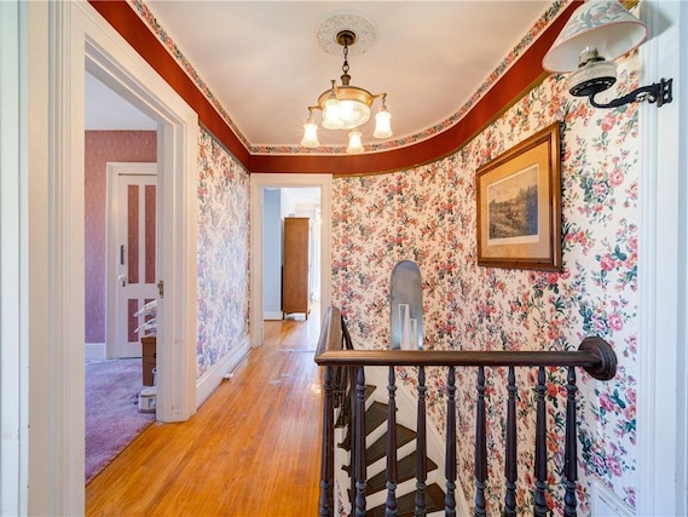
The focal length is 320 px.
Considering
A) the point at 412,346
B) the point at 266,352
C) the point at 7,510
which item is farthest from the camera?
the point at 266,352

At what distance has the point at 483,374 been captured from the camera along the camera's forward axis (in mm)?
1124

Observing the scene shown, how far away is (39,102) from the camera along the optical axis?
0.99 m

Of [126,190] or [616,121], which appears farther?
[126,190]

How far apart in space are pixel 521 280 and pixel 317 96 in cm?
196

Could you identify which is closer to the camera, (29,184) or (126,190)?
(29,184)

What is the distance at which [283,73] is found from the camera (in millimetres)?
2134

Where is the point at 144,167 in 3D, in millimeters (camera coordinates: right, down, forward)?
(-2147, -974, 3340)

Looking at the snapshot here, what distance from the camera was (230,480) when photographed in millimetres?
1618

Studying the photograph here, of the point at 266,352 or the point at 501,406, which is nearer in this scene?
the point at 501,406

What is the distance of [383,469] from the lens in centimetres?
241

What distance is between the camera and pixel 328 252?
3.54 m

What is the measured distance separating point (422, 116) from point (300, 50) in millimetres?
1379

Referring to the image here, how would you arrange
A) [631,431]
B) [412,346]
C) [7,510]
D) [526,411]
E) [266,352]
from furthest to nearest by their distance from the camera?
[266,352] > [412,346] > [526,411] > [631,431] > [7,510]

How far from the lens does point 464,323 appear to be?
2.44 m

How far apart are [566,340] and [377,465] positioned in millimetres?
1742

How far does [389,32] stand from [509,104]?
0.81m

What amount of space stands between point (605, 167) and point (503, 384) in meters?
1.22

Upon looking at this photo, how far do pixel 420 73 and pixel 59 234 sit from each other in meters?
2.19

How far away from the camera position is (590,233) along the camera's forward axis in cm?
124

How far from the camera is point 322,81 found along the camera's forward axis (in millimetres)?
2245

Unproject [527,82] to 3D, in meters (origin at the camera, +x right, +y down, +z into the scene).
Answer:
(0.99, -0.94, 1.72)

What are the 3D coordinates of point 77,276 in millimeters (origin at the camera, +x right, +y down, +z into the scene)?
(-1012, 69, 1175)
